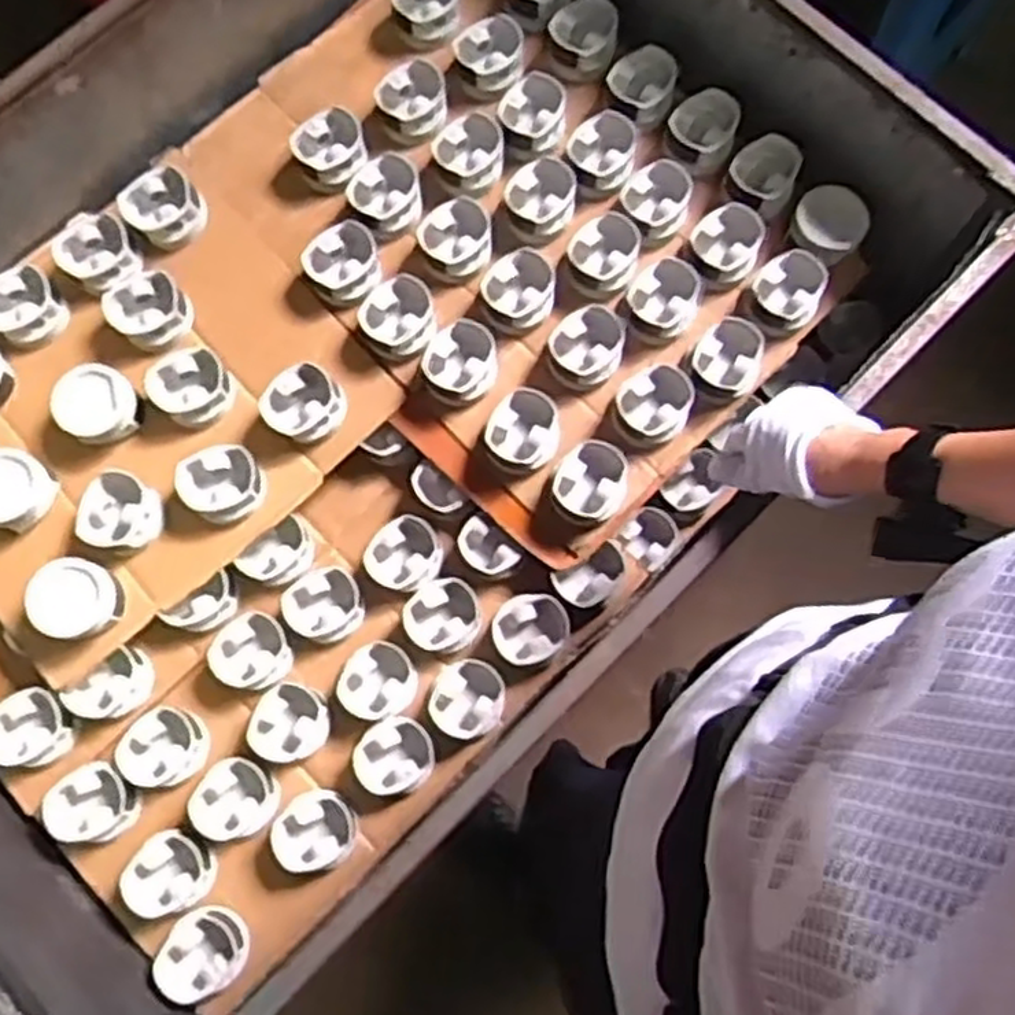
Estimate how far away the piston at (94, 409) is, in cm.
97.0
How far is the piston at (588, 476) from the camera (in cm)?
95.6
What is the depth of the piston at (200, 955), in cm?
91.0
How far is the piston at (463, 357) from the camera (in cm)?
97.4
